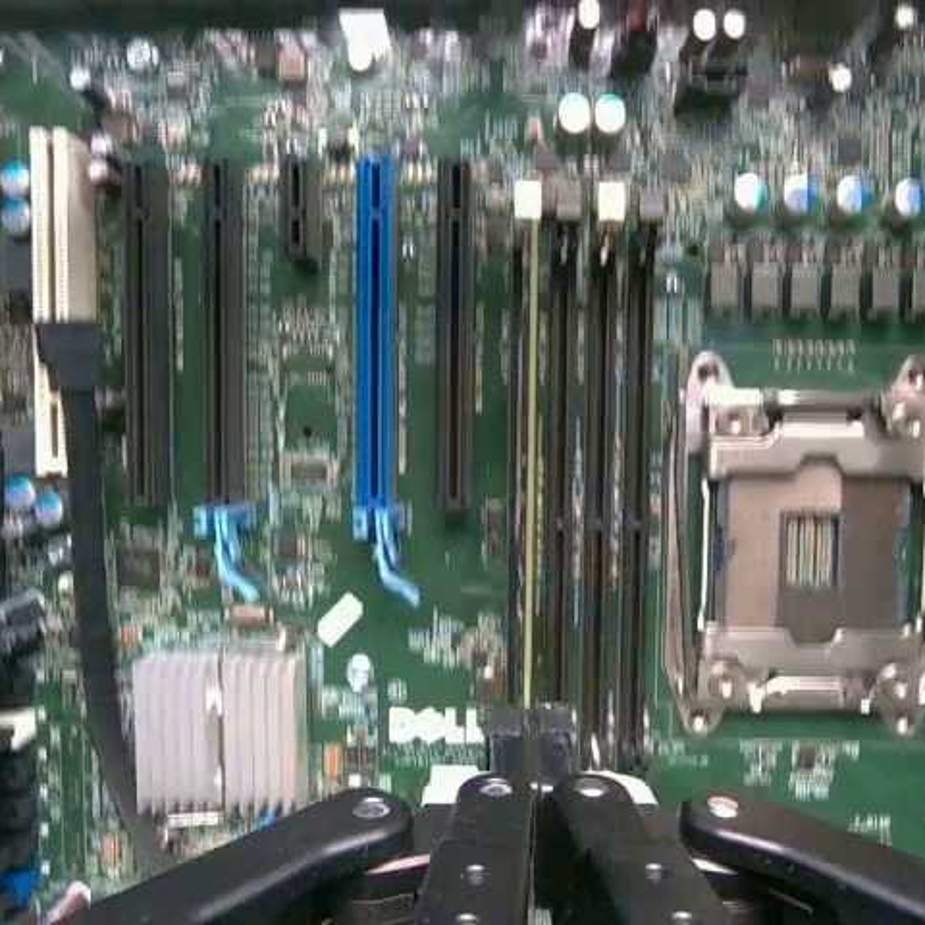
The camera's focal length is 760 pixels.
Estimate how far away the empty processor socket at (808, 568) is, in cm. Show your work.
Physical size ≈ 8.4 cm
Edges: (807, 709), (810, 393)
Size in the image = √((810 - 807)² + (709 - 393)²) = 316 px
Depth = focal length × physical size / size in the image = 760 × 8.4 / 316 = 20.2 cm
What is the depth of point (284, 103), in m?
0.201
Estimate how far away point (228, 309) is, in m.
0.200
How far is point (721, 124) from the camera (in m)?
0.199
